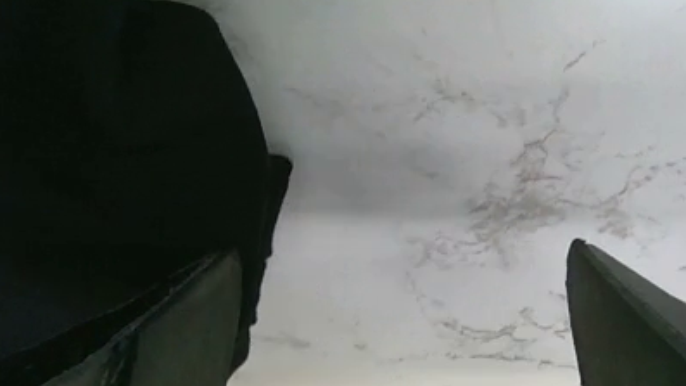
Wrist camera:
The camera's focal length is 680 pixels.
how much further does the gripper need to advance to be level with the black cloth at (56, 137)
I need it in inches. Roughly is fine. I'd say 1 in.
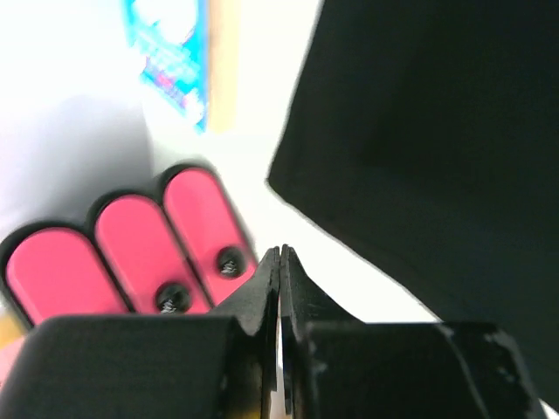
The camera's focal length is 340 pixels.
how much further does the gripper need to advance to be level with the black cloth at (417, 152)
I need it in inches. Roughly is fine. I'd say 2 in.
